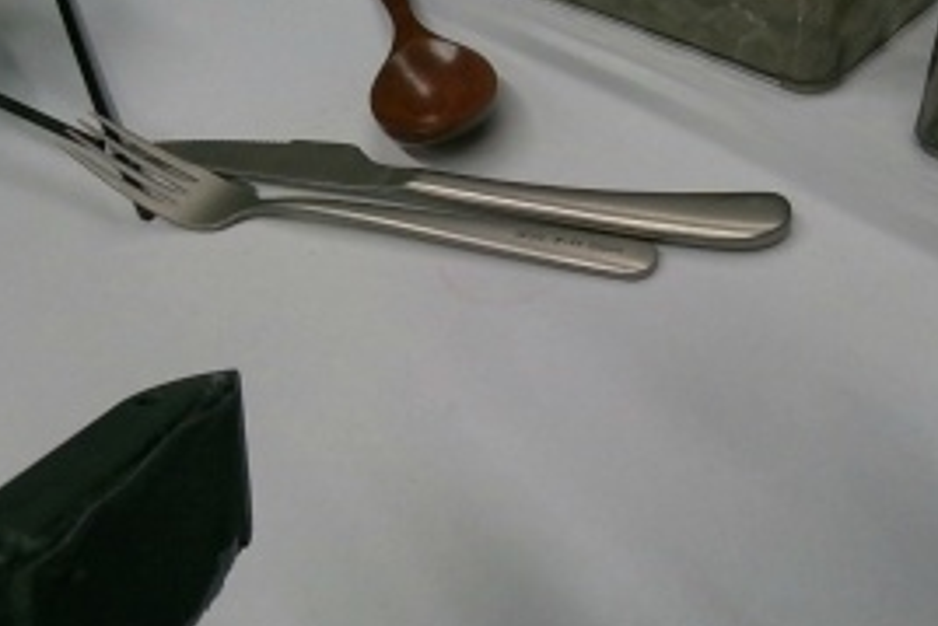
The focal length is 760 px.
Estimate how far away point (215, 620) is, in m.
0.158
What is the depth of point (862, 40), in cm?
22.3
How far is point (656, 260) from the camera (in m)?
0.195
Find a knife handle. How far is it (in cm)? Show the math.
Position in the image: (719, 222)
Edges: (438, 201), (787, 223)
Span in pixels = sqrt((787 - 438)^2 + (223 - 201)^2) = 350 px
Real span ≈ 9.7 cm
Distance = focal length * real span / span in pixels = 760 * 9.7 / 350 = 21.1 cm
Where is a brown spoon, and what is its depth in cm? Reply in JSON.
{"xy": [435, 78], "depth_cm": 23.4}
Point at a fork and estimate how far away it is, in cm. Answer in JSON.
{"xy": [194, 197], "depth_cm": 24.6}
